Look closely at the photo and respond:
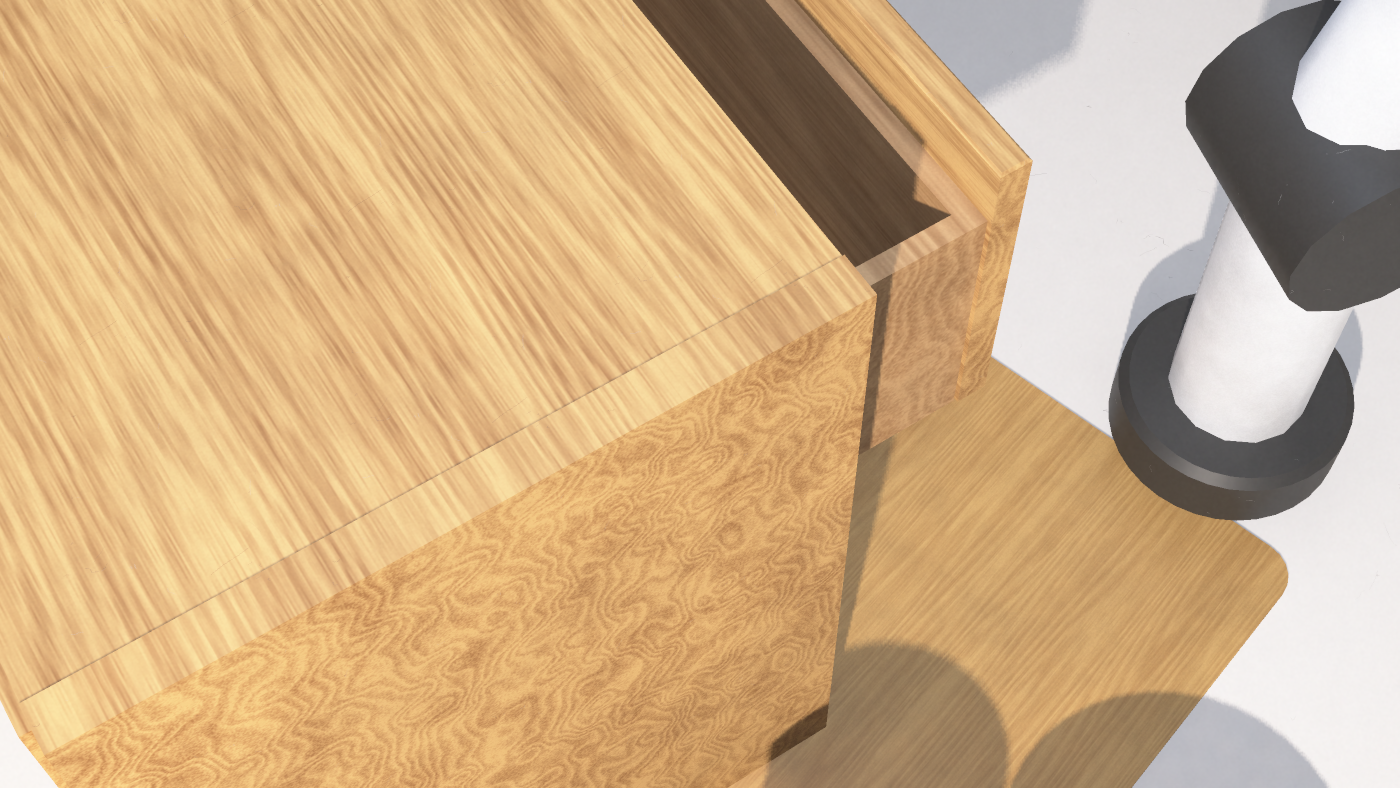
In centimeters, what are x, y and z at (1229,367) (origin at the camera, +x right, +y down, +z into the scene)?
(21.4, -1.1, 83.1)

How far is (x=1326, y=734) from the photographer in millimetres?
842

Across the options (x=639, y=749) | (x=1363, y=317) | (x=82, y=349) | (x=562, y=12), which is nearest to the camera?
(x=82, y=349)

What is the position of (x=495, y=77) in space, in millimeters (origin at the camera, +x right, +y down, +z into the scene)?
(-61, -94, 611)

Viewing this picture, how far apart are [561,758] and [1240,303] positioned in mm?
317

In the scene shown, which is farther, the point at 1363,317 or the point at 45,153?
the point at 1363,317

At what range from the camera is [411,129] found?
0.601 m

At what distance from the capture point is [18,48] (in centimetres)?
61.8

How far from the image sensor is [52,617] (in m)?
0.522

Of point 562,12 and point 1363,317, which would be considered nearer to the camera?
point 562,12

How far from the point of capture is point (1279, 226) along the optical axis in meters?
0.724

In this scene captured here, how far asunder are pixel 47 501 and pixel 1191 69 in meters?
0.665

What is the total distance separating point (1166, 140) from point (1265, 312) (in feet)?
0.746

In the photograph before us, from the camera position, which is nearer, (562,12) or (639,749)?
(562,12)

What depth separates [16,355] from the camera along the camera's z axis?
1.844 ft

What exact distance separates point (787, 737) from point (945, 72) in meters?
0.308

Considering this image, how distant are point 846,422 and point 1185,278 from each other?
0.386 metres

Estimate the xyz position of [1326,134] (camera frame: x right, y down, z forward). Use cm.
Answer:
(21.7, -9.0, 71.2)

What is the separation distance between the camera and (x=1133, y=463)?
89.5 centimetres

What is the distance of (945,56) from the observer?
102.8cm

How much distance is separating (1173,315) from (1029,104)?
15.9cm

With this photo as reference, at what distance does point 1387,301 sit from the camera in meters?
0.950

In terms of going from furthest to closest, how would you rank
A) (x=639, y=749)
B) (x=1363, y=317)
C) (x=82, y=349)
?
(x=1363, y=317)
(x=639, y=749)
(x=82, y=349)
